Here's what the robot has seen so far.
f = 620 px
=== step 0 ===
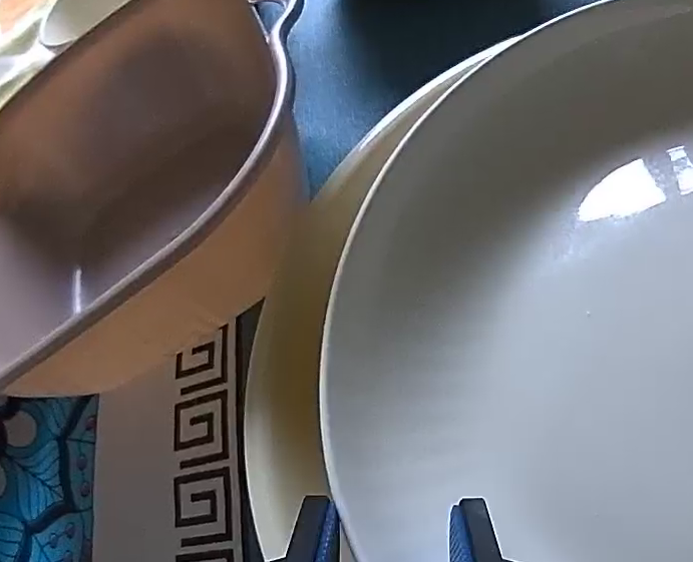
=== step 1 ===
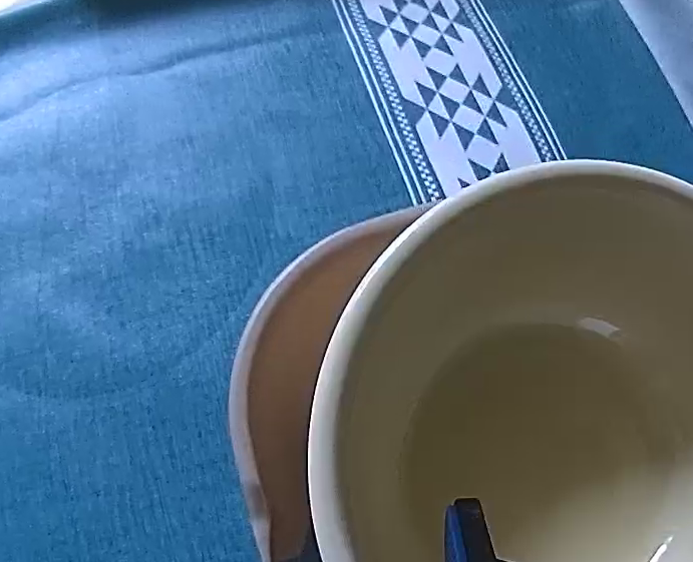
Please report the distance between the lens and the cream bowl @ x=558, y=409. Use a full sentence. The distance from the camera to the cream bowl @ x=558, y=409 comes out to 5.4 inches.
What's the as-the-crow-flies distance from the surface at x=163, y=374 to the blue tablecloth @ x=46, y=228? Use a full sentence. Measured in 3D, the distance from the surface at x=163, y=374 to the blue tablecloth @ x=46, y=228 is 2.8 inches.
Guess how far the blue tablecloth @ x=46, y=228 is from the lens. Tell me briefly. The blue tablecloth @ x=46, y=228 is at a depth of 8.0 inches.
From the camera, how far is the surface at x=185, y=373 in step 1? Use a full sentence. The photo places the surface at x=185, y=373 in step 1 at a depth of 7.4 inches.
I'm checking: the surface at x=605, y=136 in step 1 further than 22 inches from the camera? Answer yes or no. no
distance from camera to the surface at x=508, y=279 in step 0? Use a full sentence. From the lens, the surface at x=508, y=279 in step 0 is about 5.8 inches away.
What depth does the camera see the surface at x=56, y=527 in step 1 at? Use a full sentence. The camera is separated from the surface at x=56, y=527 in step 1 by 6.4 inches.
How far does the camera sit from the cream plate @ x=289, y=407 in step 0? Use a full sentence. The z-distance from the camera to the cream plate @ x=289, y=407 in step 0 is 5.4 inches.
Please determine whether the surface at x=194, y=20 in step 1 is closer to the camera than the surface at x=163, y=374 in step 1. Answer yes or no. no
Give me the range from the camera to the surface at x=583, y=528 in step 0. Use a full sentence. Measured from the camera, the surface at x=583, y=528 in step 0 is 4.5 inches away.
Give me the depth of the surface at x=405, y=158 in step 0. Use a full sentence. The range from the camera to the surface at x=405, y=158 in step 0 is 5.6 inches.
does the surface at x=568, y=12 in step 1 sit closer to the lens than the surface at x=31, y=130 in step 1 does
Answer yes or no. no
